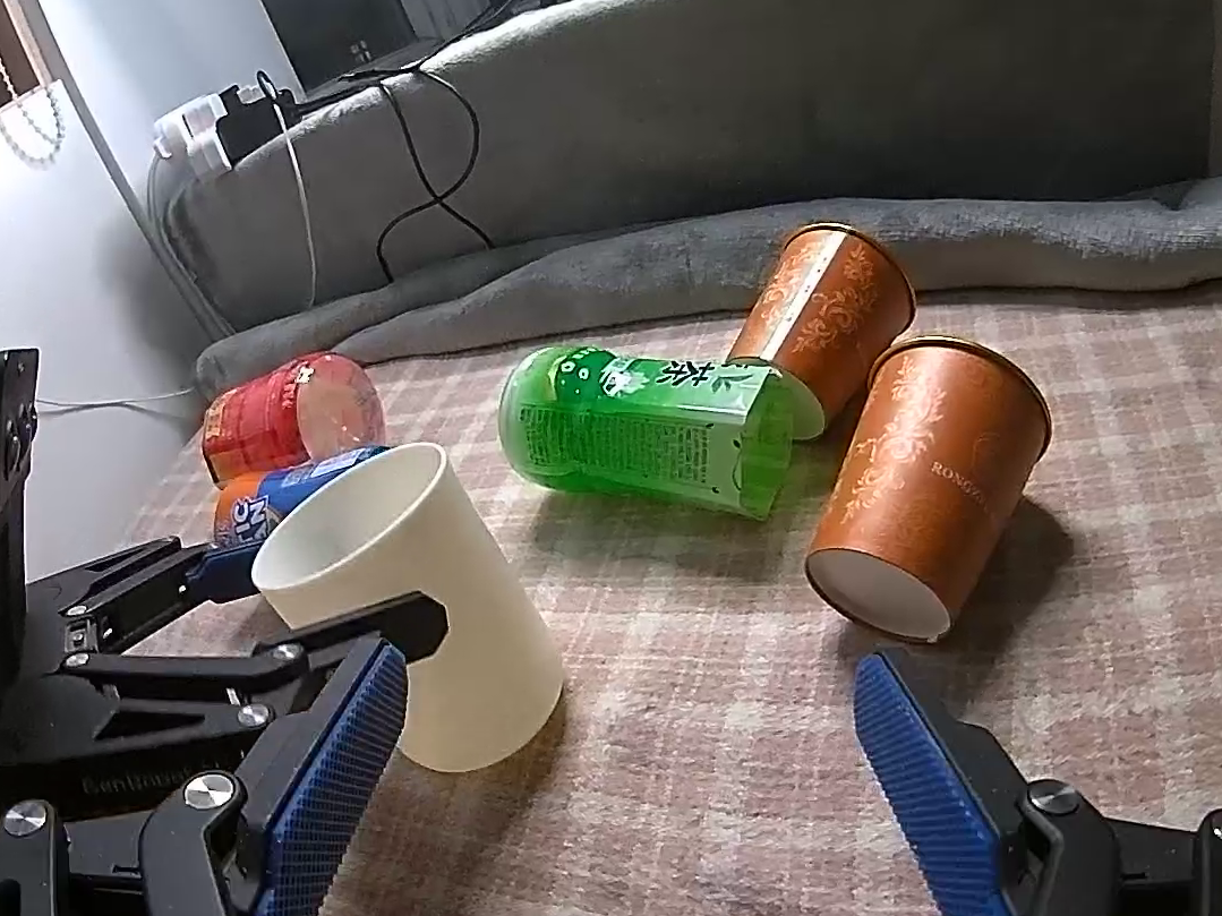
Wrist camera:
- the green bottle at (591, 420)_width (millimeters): 55
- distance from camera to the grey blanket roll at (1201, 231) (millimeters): 250
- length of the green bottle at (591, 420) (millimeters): 122
